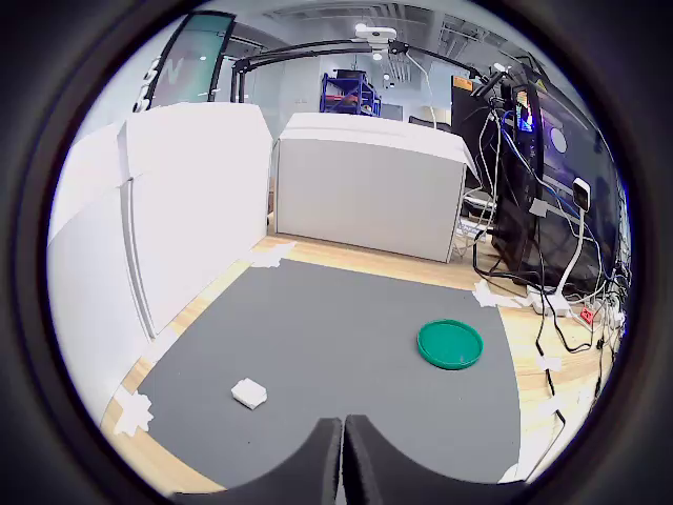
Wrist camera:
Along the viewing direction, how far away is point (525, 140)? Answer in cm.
40.1 centimetres

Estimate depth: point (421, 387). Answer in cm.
25.9 centimetres

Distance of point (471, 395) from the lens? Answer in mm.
241 millimetres

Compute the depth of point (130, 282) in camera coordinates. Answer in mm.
224 millimetres

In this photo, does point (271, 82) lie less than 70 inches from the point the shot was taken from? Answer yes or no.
No

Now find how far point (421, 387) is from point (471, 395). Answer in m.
0.059 metres

